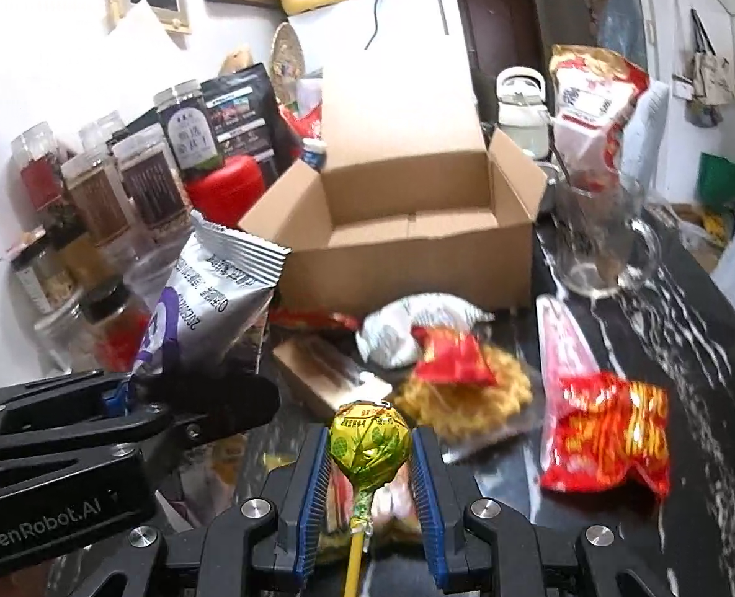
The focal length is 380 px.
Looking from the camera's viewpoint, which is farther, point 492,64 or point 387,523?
point 492,64

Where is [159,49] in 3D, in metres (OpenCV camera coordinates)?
(-0.370, -0.459, 0.506)

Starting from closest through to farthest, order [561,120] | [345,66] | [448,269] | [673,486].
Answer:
[673,486]
[448,269]
[561,120]
[345,66]

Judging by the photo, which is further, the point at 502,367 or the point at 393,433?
the point at 502,367

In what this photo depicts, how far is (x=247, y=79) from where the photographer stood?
0.466m

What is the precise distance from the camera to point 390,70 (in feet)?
1.762

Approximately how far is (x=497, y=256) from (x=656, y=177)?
206.5cm

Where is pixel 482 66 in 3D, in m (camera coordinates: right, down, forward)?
(1.135, -2.366, 3.207)

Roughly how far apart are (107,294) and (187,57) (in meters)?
0.611

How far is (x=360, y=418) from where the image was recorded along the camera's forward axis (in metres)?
0.109

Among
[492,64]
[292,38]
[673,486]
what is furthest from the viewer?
[492,64]

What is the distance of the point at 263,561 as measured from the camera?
0.061 m

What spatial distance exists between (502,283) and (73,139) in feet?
1.793

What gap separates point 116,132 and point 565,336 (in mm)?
505

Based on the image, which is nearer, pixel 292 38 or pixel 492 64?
pixel 292 38

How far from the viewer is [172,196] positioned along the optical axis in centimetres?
35.6

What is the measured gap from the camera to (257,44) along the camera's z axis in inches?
36.21

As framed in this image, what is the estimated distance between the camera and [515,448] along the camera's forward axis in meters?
0.224

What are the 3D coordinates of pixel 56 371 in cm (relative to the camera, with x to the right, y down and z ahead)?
(-36.9, 7.5, 33.6)

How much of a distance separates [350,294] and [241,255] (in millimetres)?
243

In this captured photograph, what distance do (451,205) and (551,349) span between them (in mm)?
316

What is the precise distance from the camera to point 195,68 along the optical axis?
609 mm

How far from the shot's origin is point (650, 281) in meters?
0.326
